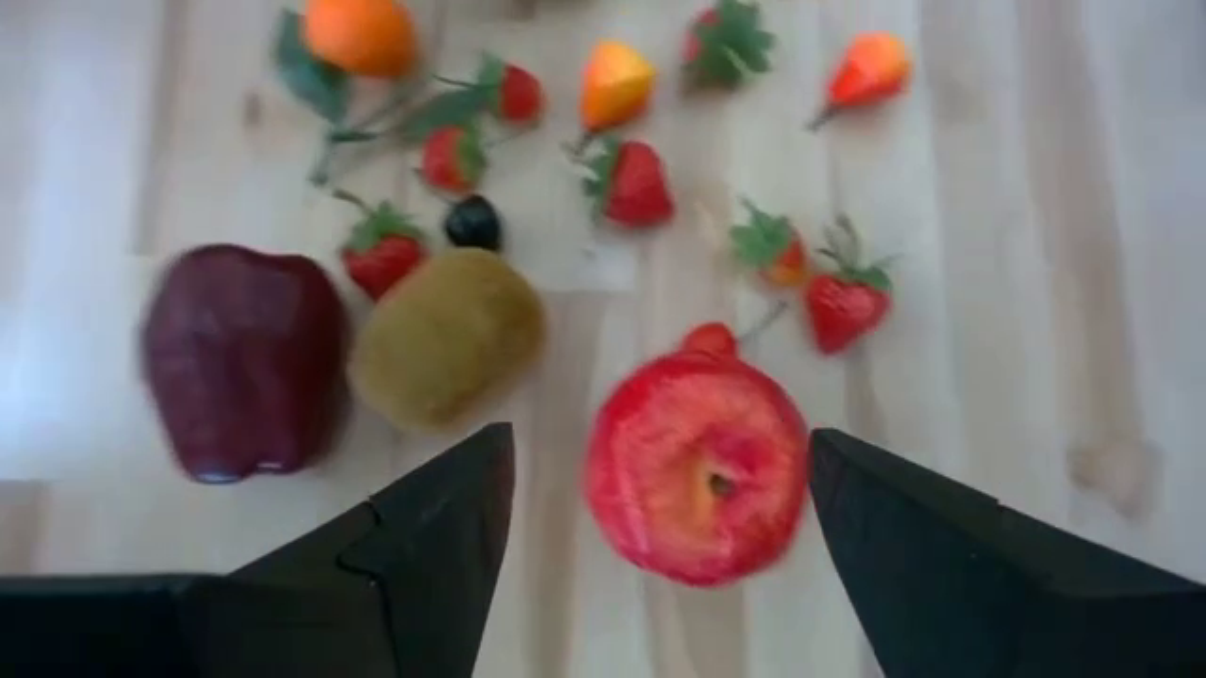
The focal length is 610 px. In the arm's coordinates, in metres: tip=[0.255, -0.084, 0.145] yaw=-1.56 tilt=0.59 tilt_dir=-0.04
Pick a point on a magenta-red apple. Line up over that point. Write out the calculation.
Magenta-red apple: at (692, 468)
Spot straight below the gripper: (634, 469)
Gap right in the image ≈ 0.018 m
Gap up in the image ≈ 0.001 m
Image right, in the arm's axes = (cos(yaw), sin(yaw)) = (cos(-1.56), sin(-1.56)) = (0.011, -1.000)
Image up, in the arm's axes = (-sin(yaw), cos(yaw)) = (1.000, 0.011)
Move = gap right × image right + gap up × image up = 0.018 × (0.011, -1.000) + 0.001 × (1.000, 0.011) = (0.001, -0.018) m
Goal = tip + move = (0.255, -0.084) + (0.001, -0.018) = (0.256, -0.102) m
Distance to move = √(0.001² + (-0.018)²) = 0.018 m
Already lined up (within 0.02 m)? 0.018 < 0.02, so yes
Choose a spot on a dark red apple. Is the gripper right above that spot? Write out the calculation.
Dark red apple: at (240, 362)
Spot straight below the gripper: (634, 469)
Gap right in the image ≈ -0.127 m
Gap up in the image ≈ 0.034 m
Image right, in the arm's axes = (cos(yaw), sin(yaw)) = (cos(-1.56), sin(-1.56)) = (0.011, -1.000)
Image up, in the arm's axes = (-sin(yaw), cos(yaw)) = (1.000, 0.011)
Move = gap right × image right + gap up × image up = -0.127 × (0.011, -1.000) + 0.034 × (1.000, 0.011) = (0.033, 0.127) m
Goal = tip + move = (0.255, -0.084) + (0.033, 0.127) = (0.288, 0.043) m
Distance to move = √(0.033² + 0.127²) = 0.131 m
Lined up (within 0.02 m)? 0.131 ≥ 0.02, so no
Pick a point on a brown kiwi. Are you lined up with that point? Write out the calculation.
Brown kiwi: at (447, 338)
Spot straight below the gripper: (634, 469)
Gap right in the image ≈ -0.061 m
Gap up in the image ≈ 0.044 m
Image right, in the arm's axes = (cos(yaw), sin(yaw)) = (cos(-1.56), sin(-1.56)) = (0.011, -1.000)
Image up, in the arm's axes = (-sin(yaw), cos(yaw)) = (1.000, 0.011)
Move = gap right × image right + gap up × image up = -0.061 × (0.011, -1.000) + 0.044 × (1.000, 0.011) = (0.043, 0.061) m
Goal = tip + move = (0.255, -0.084) + (0.043, 0.061) = (0.298, -0.023) m
Distance to move = √(0.043² + 0.061²) = 0.075 m
Lined up (within 0.02 m)? 0.075 ≥ 0.02, so no
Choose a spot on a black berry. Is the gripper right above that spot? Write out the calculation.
Black berry: at (473, 223)
Spot straight below the gripper: (634, 469)
Gap right in the image ≈ -0.060 m
Gap up in the image ≈ 0.098 m
Image right, in the arm's axes = (cos(yaw), sin(yaw)) = (cos(-1.56), sin(-1.56)) = (0.011, -1.000)
Image up, in the arm's axes = (-sin(yaw), cos(yaw)) = (1.000, 0.011)
Move = gap right × image right + gap up × image up = -0.060 × (0.011, -1.000) + 0.098 × (1.000, 0.011) = (0.097, 0.061) m
Goal = tip + move = (0.255, -0.084) + (0.097, 0.061) = (0.352, -0.023) m
Distance to move = √(0.097² + 0.061²) = 0.115 m
Lined up (within 0.02 m)? 0.115 ≥ 0.02, so no
